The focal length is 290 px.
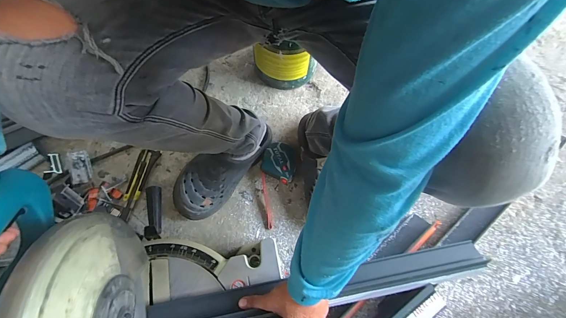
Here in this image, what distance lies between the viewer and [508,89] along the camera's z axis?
21.8 centimetres

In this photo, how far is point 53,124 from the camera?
278 mm

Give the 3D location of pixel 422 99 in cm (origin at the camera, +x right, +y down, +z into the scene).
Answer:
(9.0, -3.8, 18.6)

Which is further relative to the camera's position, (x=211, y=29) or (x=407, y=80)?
(x=211, y=29)

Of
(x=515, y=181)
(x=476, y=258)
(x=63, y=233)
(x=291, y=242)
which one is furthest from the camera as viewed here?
(x=291, y=242)

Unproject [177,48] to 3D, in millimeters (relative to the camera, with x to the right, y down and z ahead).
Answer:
(-130, -135, 352)

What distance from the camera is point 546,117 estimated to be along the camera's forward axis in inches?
8.29

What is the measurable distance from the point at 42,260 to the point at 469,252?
2.035 ft

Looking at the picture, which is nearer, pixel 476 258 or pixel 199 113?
pixel 199 113

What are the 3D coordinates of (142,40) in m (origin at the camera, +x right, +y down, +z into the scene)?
(-0.149, -0.124, 0.303)

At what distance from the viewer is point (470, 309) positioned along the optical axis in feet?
1.87

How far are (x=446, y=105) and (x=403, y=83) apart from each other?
3.1cm

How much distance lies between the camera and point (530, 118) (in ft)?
0.69

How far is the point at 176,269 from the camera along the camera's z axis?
51.4cm

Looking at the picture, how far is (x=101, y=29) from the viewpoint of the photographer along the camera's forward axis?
0.877 feet

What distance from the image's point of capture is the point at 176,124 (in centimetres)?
39.5

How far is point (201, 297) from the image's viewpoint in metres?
0.50

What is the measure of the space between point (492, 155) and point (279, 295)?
13.33 inches

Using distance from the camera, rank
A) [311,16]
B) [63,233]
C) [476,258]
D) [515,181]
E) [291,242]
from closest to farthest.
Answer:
1. [515,181]
2. [63,233]
3. [311,16]
4. [476,258]
5. [291,242]

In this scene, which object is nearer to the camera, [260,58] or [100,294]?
[100,294]

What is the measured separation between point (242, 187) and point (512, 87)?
1.732 feet

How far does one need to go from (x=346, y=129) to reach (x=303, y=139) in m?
0.41

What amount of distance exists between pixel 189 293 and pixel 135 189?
267 mm
